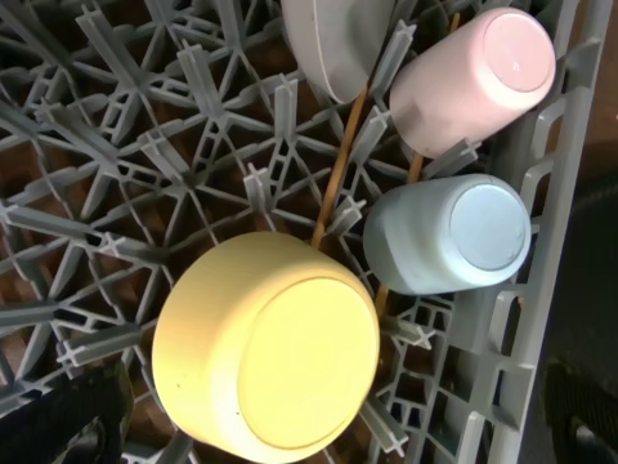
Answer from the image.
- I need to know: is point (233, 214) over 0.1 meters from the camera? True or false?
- True.
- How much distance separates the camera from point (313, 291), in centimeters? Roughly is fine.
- About 19 centimeters.
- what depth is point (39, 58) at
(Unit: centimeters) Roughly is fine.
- About 29 centimeters.
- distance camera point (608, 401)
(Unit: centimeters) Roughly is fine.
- About 7 centimeters.
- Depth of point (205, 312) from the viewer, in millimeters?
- About 183 millimeters.
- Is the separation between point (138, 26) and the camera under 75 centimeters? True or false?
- True.
